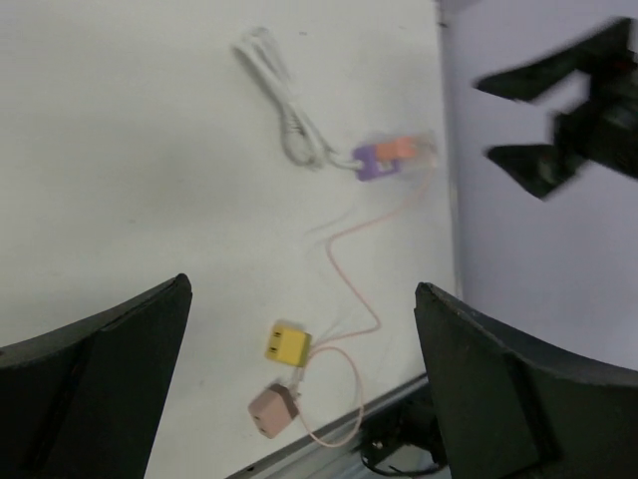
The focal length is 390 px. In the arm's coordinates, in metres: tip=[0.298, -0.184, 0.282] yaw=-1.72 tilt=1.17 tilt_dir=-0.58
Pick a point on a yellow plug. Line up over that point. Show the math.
Yellow plug: at (287, 344)
Spot straight below the gripper: (96, 284)
Error right in the image ≈ 0.200 m
Error up in the image ≈ -0.068 m
Image right, in the arm's axes = (cos(yaw), sin(yaw)) = (cos(-1.72), sin(-1.72)) = (-0.149, -0.989)
Image up, in the arm's axes = (-sin(yaw), cos(yaw)) = (0.989, -0.149)
Move = error right × image right + error up × image up = 0.200 × (-0.149, -0.989) + (-0.068) × (0.989, -0.149) = (-0.097, -0.188) m
New position = tip + move = (0.298, -0.184) + (-0.097, -0.188) = (0.201, -0.372) m
Distance to move = √((-0.097)² + (-0.188)²) = 0.212 m
Lined up already (within 0.02 m)? 0.212 ≥ 0.02, so no
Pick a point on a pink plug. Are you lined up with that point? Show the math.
Pink plug: at (274, 409)
Spot straight below the gripper: (96, 284)
Error right in the image ≈ 0.185 m
Error up in the image ≈ -0.138 m
Image right, in the arm's axes = (cos(yaw), sin(yaw)) = (cos(-1.72), sin(-1.72)) = (-0.149, -0.989)
Image up, in the arm's axes = (-sin(yaw), cos(yaw)) = (0.989, -0.149)
Move = error right × image right + error up × image up = 0.185 × (-0.149, -0.989) + (-0.138) × (0.989, -0.149) = (-0.164, -0.162) m
New position = tip + move = (0.298, -0.184) + (-0.164, -0.162) = (0.134, -0.346) m
Distance to move = √((-0.164)² + (-0.162)²) = 0.231 m
Lined up (within 0.02 m)? 0.231 ≥ 0.02, so no
